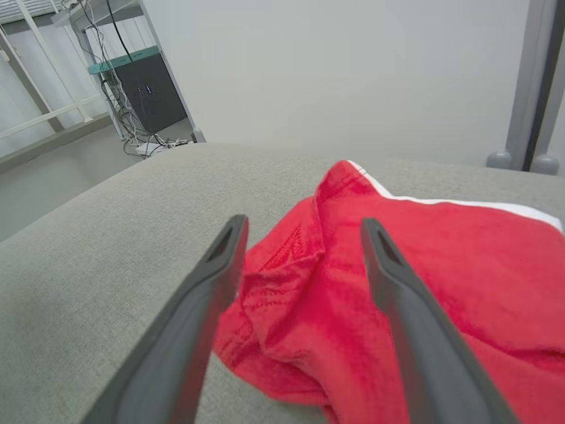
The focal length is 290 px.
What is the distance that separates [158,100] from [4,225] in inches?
47.50

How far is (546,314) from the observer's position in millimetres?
106

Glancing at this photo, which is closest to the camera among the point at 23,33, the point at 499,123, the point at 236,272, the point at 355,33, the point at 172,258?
the point at 236,272

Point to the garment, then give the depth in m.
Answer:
(462,282), 0.124 m

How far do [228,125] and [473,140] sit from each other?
28.74 inches

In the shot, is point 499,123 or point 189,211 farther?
point 499,123

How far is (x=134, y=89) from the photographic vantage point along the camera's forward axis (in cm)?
170.4

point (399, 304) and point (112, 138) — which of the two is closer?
point (399, 304)

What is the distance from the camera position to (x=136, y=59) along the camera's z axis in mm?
1635

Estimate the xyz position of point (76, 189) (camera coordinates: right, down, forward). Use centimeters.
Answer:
(-153.4, -16.7, 225.4)

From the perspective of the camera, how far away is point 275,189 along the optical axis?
32.8cm

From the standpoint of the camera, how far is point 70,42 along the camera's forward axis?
87.17 inches

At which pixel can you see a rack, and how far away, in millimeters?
[139, 88], 1722 millimeters

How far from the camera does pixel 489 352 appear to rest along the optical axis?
10.1 cm

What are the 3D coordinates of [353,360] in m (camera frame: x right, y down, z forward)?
(0.027, 0.057, 0.109)

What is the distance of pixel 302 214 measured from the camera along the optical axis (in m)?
0.179

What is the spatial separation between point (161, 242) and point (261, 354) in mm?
203

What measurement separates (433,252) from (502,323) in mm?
44

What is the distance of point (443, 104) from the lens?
1.669ft
